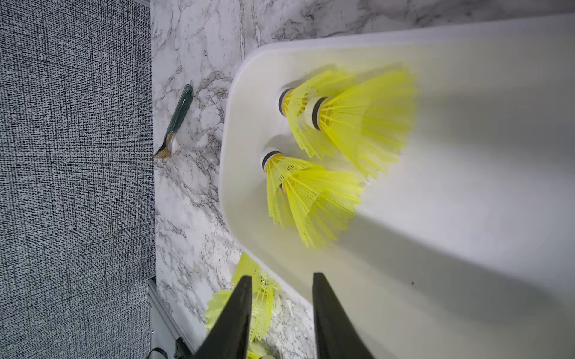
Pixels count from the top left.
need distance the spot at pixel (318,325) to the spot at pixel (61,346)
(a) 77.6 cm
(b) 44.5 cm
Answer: a
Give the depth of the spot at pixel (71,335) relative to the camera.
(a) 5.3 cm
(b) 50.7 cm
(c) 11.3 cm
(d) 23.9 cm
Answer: b
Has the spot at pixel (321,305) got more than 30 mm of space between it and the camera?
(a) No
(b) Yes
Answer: b
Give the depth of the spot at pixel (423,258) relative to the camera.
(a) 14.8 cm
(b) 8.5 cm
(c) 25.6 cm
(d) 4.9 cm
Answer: a
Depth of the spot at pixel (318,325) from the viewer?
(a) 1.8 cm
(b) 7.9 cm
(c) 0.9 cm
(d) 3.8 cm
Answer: b
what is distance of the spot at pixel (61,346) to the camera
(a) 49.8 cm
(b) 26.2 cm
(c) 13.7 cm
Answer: a
